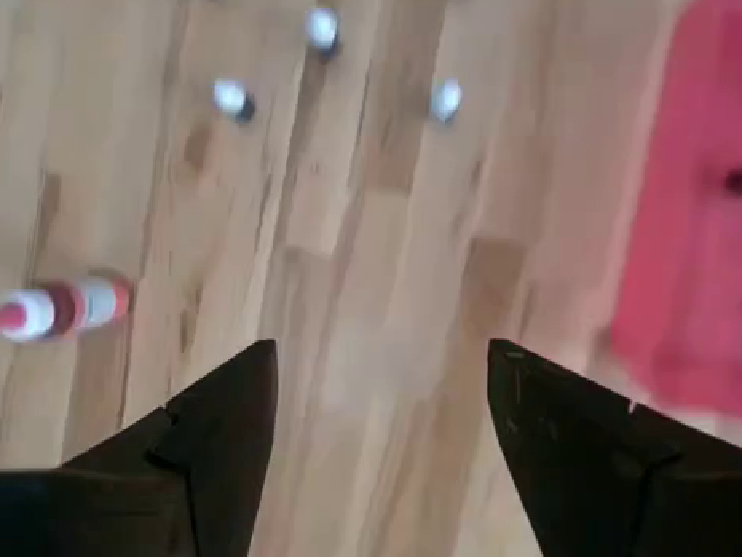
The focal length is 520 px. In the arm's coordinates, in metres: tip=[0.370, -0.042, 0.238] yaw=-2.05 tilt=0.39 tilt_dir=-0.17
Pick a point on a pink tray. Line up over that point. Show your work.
Pink tray: at (722, 318)
Going straight down, the gripper lands at: (399, 301)
Offset right in the image ≈ 0.207 m
Offset up in the image ≈ -0.010 m
Image right, in the arm's axes = (cos(yaw), sin(yaw)) = (cos(-2.05), sin(-2.05)) = (-0.461, -0.887)
Image up, in the arm's axes = (-sin(yaw), cos(yaw)) = (0.887, -0.461)
Move = offset right * image right + offset up * image up = 0.207 * (-0.461, -0.887) + (-0.010) * (0.887, -0.461) = (-0.104, -0.179) m
Target = tip + move = (0.370, -0.042) + (-0.104, -0.179) = (0.266, -0.221) m
Distance to move = sqrt((-0.104)^2 + (-0.179)^2) = 0.207 m
Lined up before the move (within 0.02 m)? 0.207 >= 0.02, so no
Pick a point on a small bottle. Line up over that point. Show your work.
Small bottle: at (59, 308)
Going straight down, the gripper lands at: (399, 301)
Offset right in the image ≈ -0.195 m
Offset up in the image ≈ -0.002 m
Image right, in the arm's axes = (cos(yaw), sin(yaw)) = (cos(-2.05), sin(-2.05)) = (-0.461, -0.887)
Image up, in the arm's axes = (-sin(yaw), cos(yaw)) = (0.887, -0.461)
Move = offset right * image right + offset up * image up = -0.195 * (-0.461, -0.887) + (-0.002) * (0.887, -0.461) = (0.088, 0.174) m
Target = tip + move = (0.370, -0.042) + (0.088, 0.174) = (0.458, 0.132) m
Distance to move = sqrt(0.088^2 + 0.174^2) = 0.195 m
Lined up before the move (within 0.02 m)? 0.195 >= 0.02, so no
